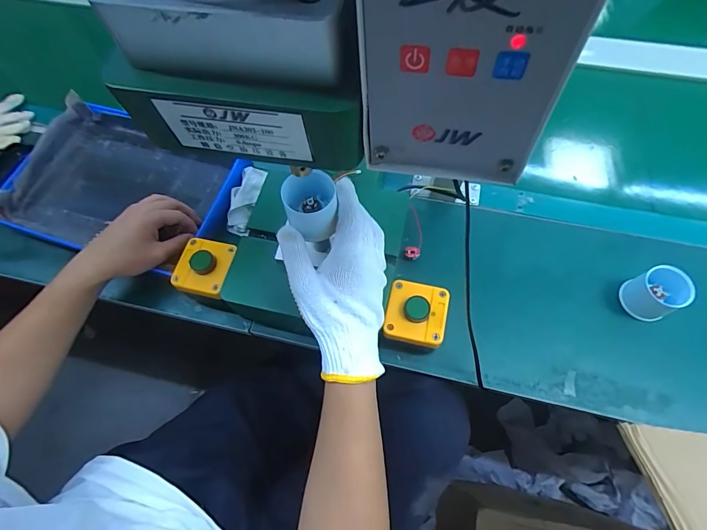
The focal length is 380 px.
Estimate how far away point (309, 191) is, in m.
0.359
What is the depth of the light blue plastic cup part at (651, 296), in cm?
46.1
